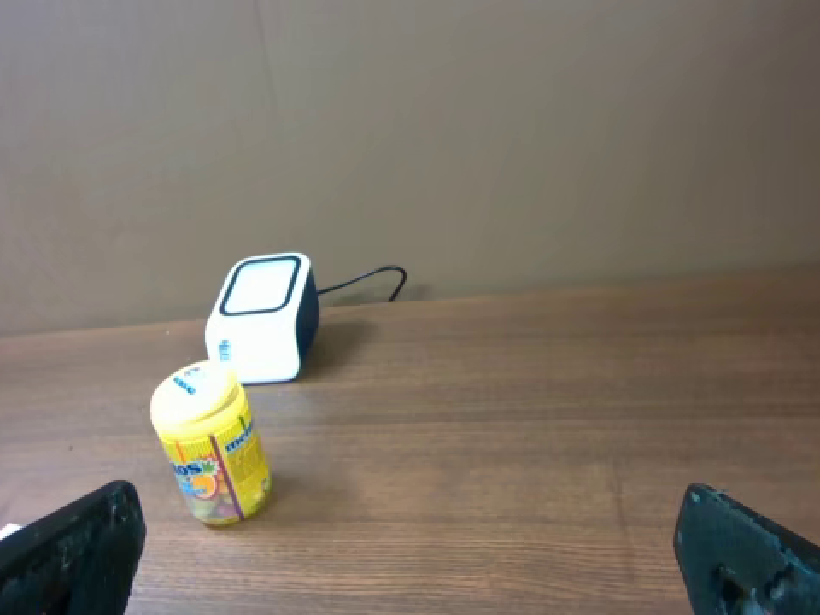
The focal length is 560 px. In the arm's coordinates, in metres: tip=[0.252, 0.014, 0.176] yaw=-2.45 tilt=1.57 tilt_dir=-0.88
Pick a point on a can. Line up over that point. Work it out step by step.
Can: at (200, 412)
Spot straight below the gripper: below the image
Error right in the image ~ -0.141 m
Error up in the image ~ 0.198 m
Image right, in the arm's axes = (cos(yaw), sin(yaw)) = (cos(-2.45), sin(-2.45)) = (-0.770, -0.638)
Image up, in the arm's axes = (-sin(yaw), cos(yaw)) = (0.638, -0.770)
Move = error right * image right + error up * image up = -0.141 * (-0.770, -0.638) + 0.198 * (0.638, -0.770) = (0.235, -0.063) m
Goal = tip + move = (0.252, 0.014) + (0.235, -0.063) = (0.487, -0.049) m
Length of the move = sqrt(0.235**2 + (-0.063)**2) = 0.243 m
Lined up before the move (within 0.02 m)? 0.243 >= 0.02, so no
